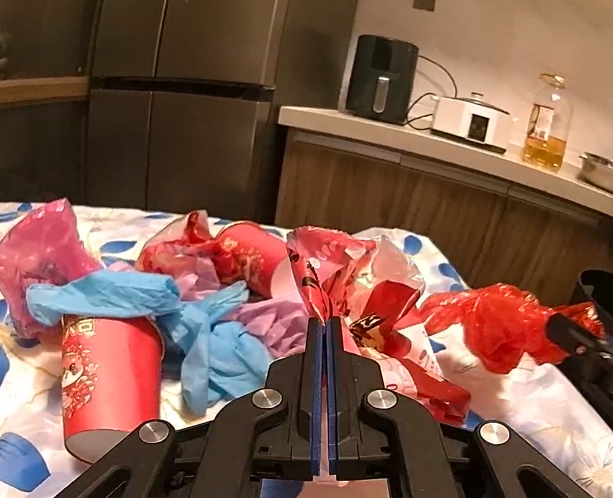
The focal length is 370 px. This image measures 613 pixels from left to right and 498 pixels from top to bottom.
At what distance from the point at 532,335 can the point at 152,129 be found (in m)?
1.052

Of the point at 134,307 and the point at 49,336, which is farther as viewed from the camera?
the point at 49,336

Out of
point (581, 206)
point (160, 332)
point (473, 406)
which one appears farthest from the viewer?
point (581, 206)

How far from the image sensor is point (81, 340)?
161 mm

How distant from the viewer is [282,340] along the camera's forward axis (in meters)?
0.268

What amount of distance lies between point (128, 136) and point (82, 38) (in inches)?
20.28

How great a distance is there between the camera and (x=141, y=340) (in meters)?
0.189

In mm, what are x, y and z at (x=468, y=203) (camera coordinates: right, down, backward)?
(414, -117, -860)

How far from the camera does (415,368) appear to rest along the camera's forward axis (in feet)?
0.452

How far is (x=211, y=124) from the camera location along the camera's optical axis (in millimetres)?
886

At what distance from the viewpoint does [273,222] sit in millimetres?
1095

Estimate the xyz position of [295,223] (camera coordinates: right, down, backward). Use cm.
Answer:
(-3.2, -7.3, -105.1)

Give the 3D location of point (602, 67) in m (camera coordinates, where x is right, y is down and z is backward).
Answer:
(1.201, -0.740, -0.957)

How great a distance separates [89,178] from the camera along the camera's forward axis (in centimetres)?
113.7

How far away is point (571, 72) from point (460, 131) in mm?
679

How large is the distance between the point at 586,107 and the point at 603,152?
20.3 cm

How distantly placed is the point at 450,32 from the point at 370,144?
0.758 metres

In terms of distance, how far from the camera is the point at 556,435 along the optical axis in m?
0.212

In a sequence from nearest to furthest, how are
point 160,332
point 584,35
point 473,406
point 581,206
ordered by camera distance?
point 160,332, point 473,406, point 581,206, point 584,35

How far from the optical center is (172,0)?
0.798 metres

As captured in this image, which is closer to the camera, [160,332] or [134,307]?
[134,307]

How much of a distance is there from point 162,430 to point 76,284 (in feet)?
0.492

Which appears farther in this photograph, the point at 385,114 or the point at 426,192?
the point at 385,114
